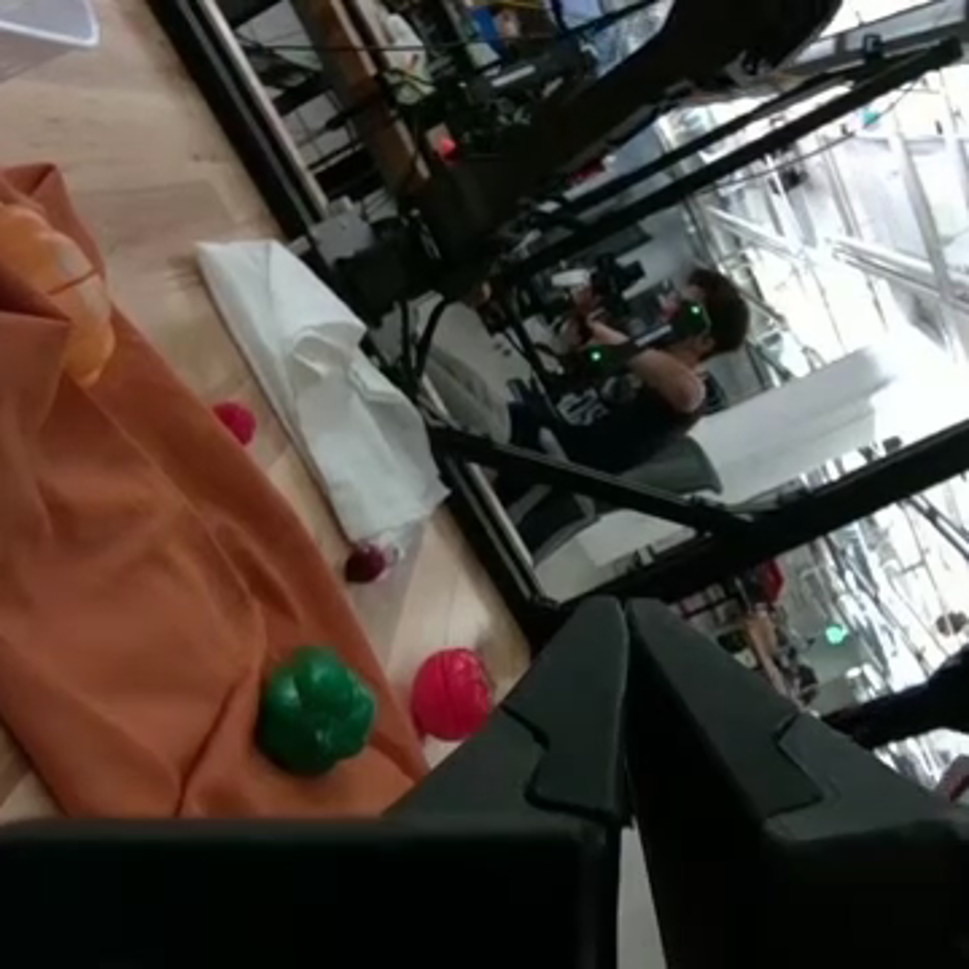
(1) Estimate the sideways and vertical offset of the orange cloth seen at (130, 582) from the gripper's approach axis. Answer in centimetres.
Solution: 16.8 left and 8.5 down
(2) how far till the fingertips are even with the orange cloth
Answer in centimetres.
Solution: 19.2
